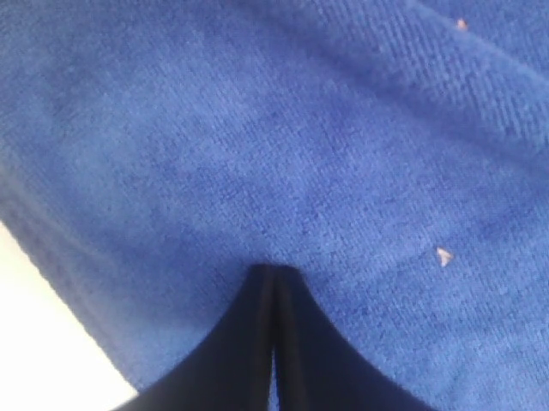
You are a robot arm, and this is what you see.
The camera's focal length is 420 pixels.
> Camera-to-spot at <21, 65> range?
approximately 0.095 m
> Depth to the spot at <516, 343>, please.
approximately 0.108 m
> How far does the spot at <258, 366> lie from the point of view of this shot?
approximately 0.071 m
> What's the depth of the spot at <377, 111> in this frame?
approximately 0.093 m
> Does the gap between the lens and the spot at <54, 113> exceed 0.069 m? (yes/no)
yes
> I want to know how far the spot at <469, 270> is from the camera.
approximately 0.101 m
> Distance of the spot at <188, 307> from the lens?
approximately 0.108 m
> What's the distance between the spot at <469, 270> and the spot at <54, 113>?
approximately 0.104 m
